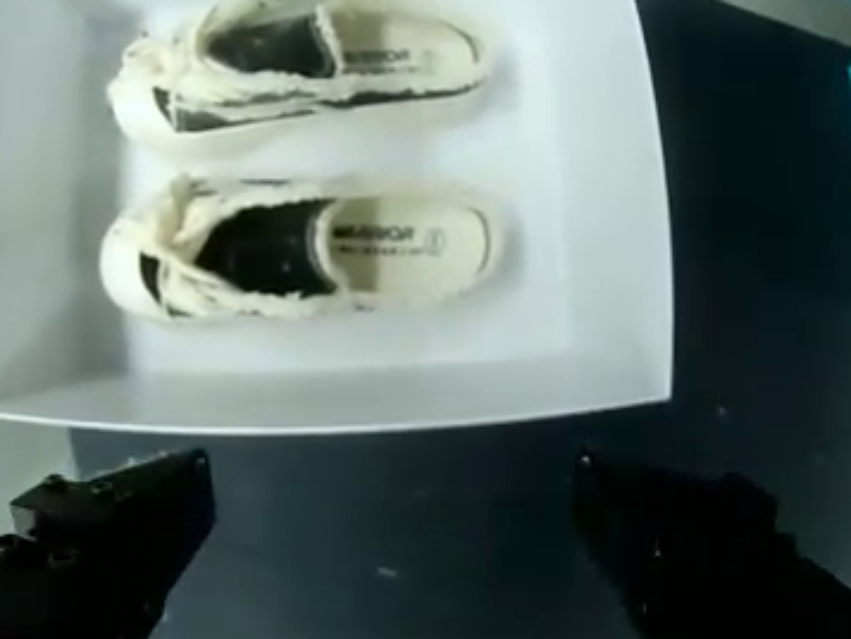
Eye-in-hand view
For someone behind the camera facing the same way, is the shoe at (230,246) on their right-hand side? no
If this photo were placed immediately to the right of another photo, would the shoe be closer to the join than to this photo's outer edge? yes
